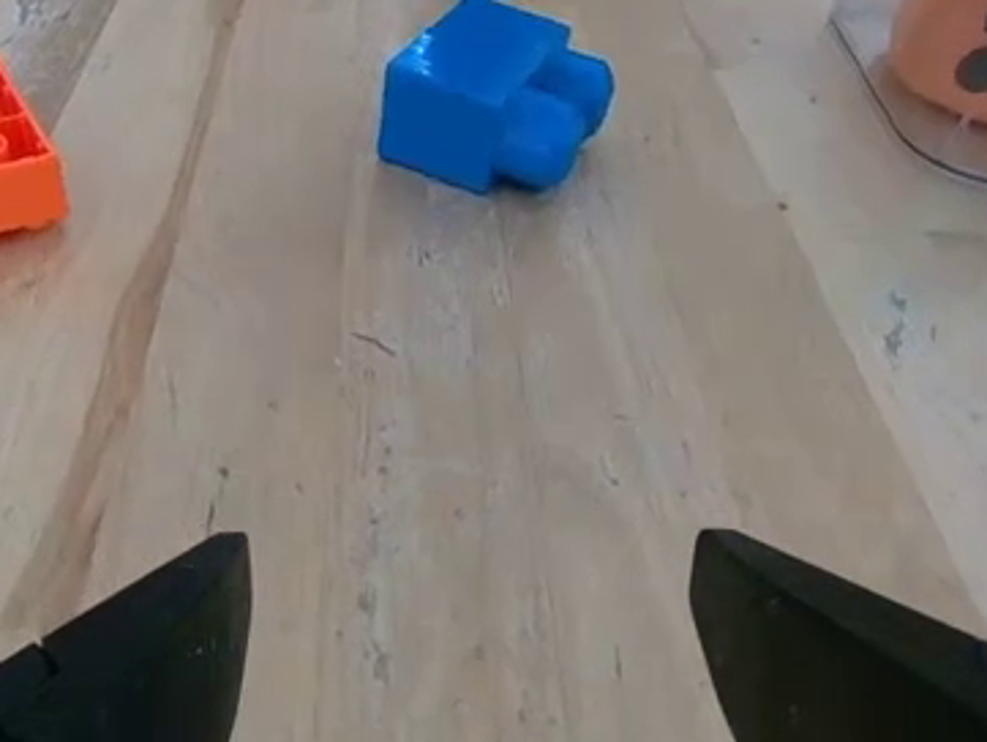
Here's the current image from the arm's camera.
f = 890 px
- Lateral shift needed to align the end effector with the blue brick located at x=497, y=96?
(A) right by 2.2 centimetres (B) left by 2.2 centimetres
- (A) right by 2.2 centimetres
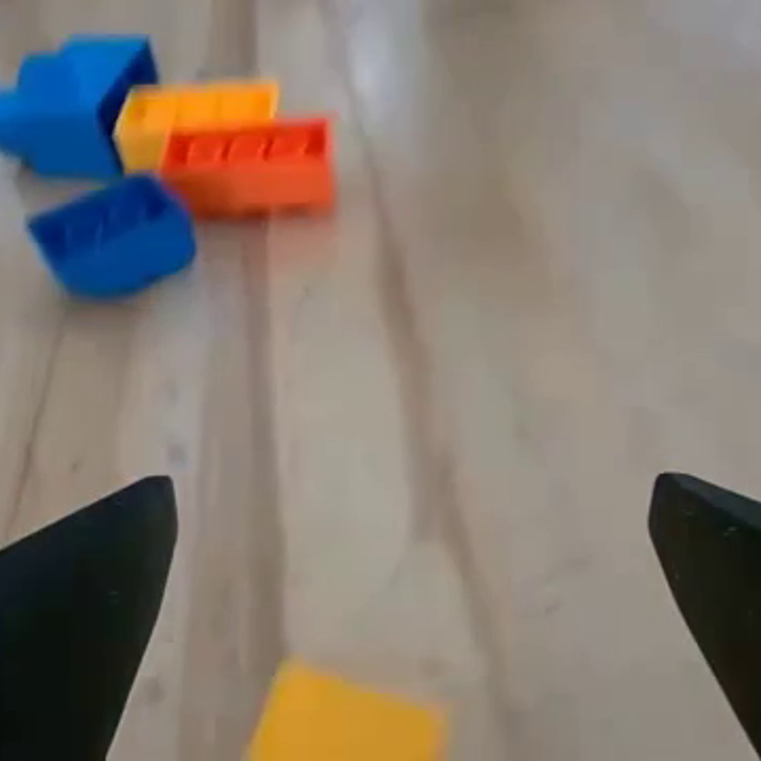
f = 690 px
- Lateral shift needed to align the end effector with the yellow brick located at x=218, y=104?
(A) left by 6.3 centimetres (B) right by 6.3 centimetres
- (A) left by 6.3 centimetres
